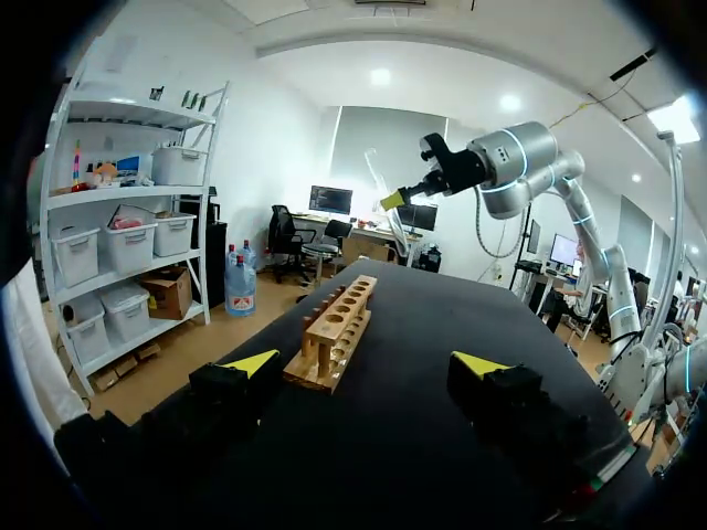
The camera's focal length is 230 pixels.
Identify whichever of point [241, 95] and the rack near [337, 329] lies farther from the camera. point [241, 95]
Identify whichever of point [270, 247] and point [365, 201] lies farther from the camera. point [365, 201]
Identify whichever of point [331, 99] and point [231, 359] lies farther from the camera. point [331, 99]
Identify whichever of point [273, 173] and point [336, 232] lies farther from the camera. point [273, 173]
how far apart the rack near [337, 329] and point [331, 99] 3.19 metres
